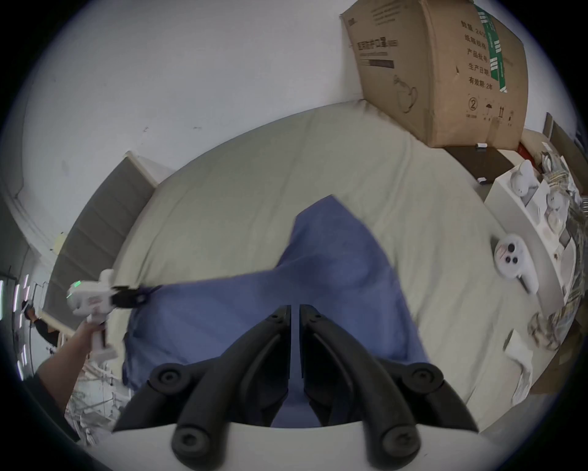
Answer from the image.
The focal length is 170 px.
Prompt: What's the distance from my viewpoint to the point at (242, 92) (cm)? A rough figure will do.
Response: roughly 66 cm

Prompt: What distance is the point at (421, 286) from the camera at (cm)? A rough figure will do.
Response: roughly 19 cm

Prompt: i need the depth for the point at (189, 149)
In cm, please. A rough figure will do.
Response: roughly 89 cm

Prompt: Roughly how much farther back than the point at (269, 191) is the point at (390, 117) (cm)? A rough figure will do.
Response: roughly 7 cm

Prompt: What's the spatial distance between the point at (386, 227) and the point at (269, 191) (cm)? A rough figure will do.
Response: roughly 27 cm

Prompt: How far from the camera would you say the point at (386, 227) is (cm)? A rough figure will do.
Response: roughly 25 cm

